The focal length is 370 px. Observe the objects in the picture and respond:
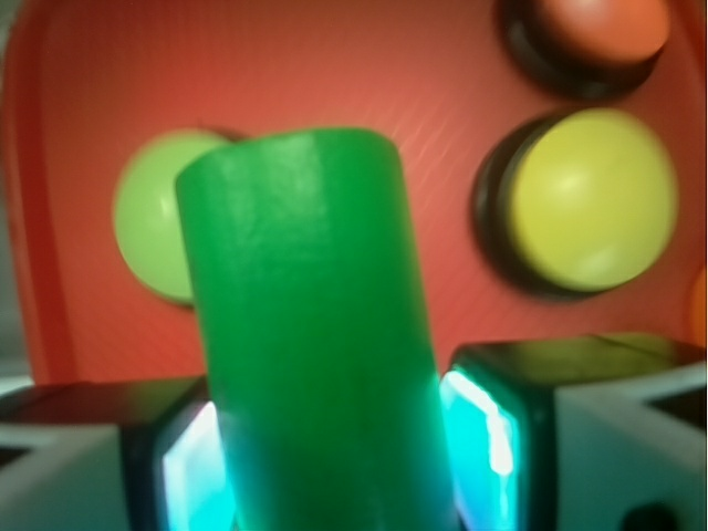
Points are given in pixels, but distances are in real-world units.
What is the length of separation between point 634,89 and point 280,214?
21.5 cm

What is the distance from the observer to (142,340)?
19.7cm

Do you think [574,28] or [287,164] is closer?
[287,164]

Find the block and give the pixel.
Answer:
[310,331]

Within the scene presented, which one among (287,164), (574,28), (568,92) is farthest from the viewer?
(568,92)

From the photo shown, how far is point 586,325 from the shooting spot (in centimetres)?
18.1

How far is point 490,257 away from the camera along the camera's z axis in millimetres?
181

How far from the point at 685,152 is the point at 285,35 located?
0.734 ft

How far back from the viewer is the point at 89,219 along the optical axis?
0.649 ft

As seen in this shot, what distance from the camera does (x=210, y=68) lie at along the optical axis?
7.54 inches

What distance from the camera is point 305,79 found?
18.8 cm

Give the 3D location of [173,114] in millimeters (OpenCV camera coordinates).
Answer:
(-89, -85, 193)

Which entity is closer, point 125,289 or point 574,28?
point 574,28

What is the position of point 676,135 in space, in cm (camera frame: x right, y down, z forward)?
(18.3, -7.3, 17.5)

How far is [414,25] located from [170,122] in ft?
0.456

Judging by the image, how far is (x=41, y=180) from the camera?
0.643 ft

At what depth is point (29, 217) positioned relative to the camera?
0.189 m

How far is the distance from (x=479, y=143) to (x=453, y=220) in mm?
42
